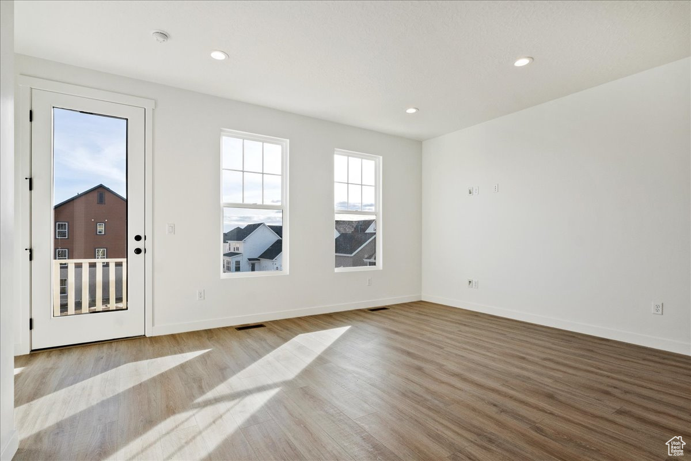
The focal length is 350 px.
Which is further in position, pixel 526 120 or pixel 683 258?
pixel 526 120

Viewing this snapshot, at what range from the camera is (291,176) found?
15.7ft

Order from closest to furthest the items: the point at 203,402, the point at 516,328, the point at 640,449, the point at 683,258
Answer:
the point at 640,449
the point at 203,402
the point at 683,258
the point at 516,328

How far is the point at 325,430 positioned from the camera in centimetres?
198

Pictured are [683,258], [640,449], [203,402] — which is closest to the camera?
[640,449]

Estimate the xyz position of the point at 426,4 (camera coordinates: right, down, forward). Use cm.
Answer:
(59, -164, 251)

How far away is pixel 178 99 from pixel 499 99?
3.83m

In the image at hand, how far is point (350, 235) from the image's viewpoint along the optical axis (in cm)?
550

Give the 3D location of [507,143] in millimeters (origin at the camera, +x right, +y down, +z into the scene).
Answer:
(2261, -1209, 4820)

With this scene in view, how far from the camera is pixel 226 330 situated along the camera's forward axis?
4051 millimetres

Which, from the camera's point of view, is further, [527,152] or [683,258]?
[527,152]

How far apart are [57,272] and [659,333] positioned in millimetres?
5950

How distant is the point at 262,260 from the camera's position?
15.2 ft

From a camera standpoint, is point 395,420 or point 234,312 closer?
point 395,420

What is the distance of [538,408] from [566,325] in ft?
7.80

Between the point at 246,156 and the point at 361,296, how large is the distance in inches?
106

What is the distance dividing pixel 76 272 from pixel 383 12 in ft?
12.2

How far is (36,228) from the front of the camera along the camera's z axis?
3.27 m

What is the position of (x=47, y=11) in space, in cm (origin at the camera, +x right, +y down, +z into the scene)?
(-223, -164, 259)

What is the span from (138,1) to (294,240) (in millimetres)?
3022

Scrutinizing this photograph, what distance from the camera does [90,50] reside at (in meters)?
3.15

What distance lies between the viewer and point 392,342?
3645 millimetres

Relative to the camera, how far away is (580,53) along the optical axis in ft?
10.3
